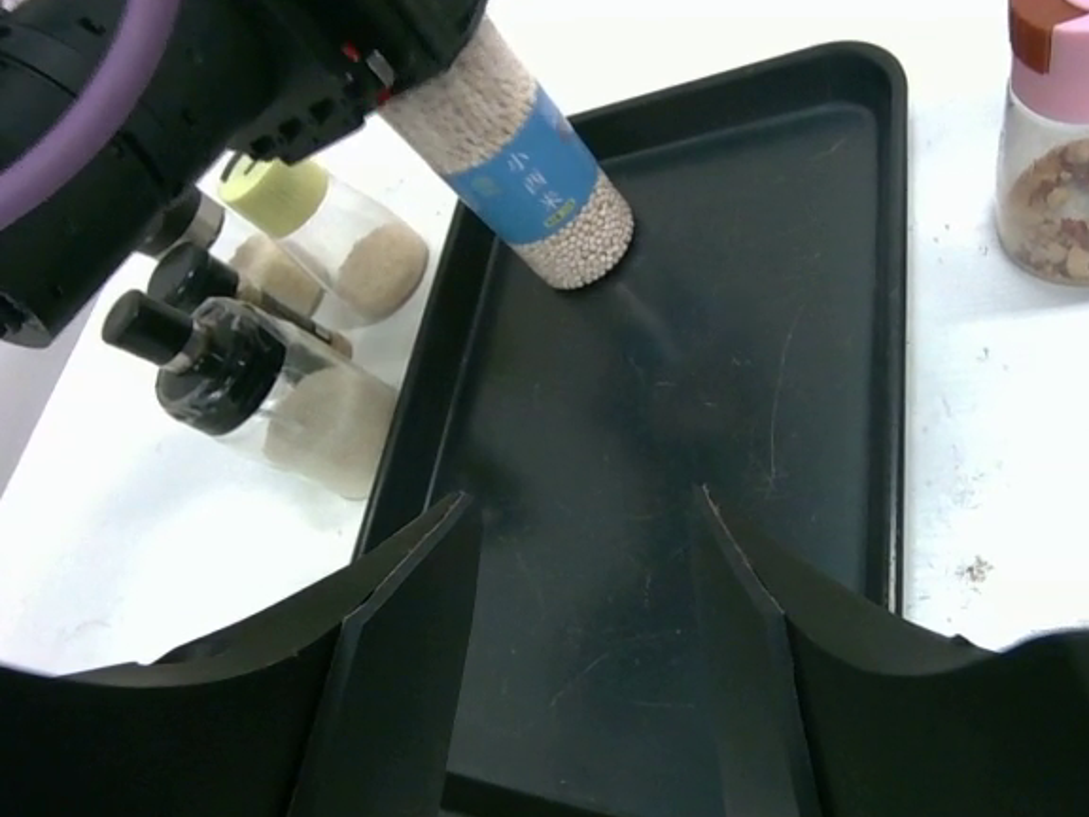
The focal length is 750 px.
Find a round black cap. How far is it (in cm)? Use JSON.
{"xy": [148, 328], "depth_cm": 29.5}
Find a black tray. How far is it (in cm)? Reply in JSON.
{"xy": [732, 364], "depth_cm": 31.8}
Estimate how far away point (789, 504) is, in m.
0.28
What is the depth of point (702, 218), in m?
0.36
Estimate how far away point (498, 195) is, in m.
0.32
